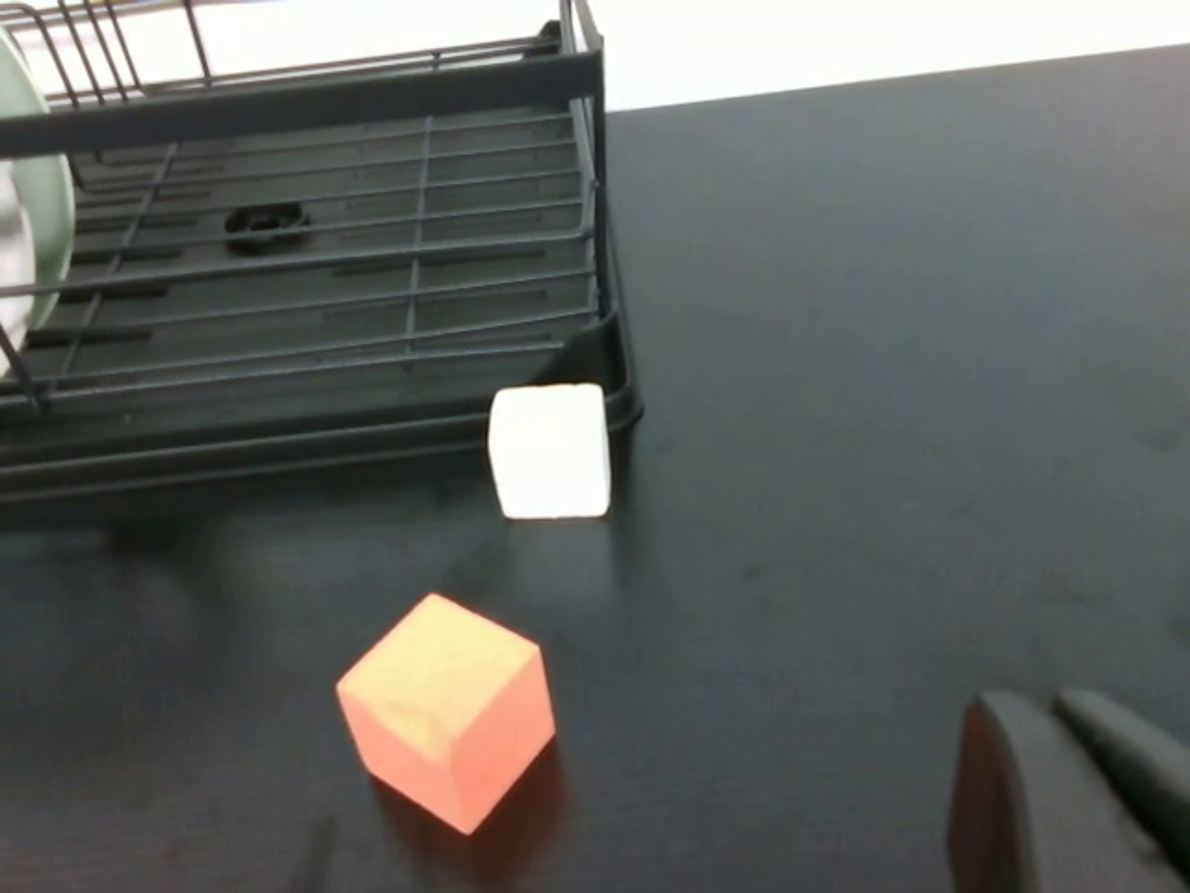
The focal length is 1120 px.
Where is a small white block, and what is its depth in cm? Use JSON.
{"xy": [547, 436], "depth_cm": 36.1}
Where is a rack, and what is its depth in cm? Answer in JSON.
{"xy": [233, 242], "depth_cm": 51.6}
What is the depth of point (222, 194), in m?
0.553
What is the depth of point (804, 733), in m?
0.308
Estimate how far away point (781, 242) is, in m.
0.502
